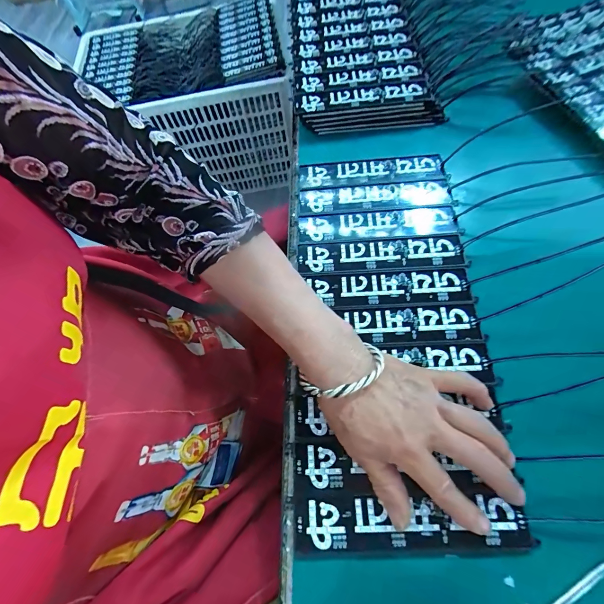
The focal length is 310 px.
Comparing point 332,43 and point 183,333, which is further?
point 332,43

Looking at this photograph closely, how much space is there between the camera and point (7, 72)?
0.169 m

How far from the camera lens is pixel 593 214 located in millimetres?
307

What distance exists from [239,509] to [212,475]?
0.043m

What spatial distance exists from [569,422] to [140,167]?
40.3cm

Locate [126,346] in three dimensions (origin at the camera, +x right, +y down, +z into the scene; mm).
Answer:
(-141, 36, 247)

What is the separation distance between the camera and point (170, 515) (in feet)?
0.876

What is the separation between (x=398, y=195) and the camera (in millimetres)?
365

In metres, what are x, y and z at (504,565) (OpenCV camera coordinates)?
(0.146, 0.190, 0.223)

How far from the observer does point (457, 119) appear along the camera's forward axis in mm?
434

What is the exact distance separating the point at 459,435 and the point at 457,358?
0.078 metres

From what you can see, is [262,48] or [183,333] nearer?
[183,333]

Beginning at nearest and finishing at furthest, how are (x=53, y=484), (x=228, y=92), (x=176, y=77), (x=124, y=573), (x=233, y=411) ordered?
1. (x=53, y=484)
2. (x=124, y=573)
3. (x=233, y=411)
4. (x=228, y=92)
5. (x=176, y=77)

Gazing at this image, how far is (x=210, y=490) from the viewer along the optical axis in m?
0.299

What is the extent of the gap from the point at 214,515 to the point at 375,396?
0.627ft

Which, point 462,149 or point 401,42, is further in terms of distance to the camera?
point 401,42

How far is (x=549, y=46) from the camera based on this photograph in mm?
445

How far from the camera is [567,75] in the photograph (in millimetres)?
393

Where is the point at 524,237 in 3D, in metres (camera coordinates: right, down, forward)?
(0.235, -0.068, 0.327)

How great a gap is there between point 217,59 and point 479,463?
1273 mm

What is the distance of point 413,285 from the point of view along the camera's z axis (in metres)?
0.313

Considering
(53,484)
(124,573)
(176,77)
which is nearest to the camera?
(53,484)
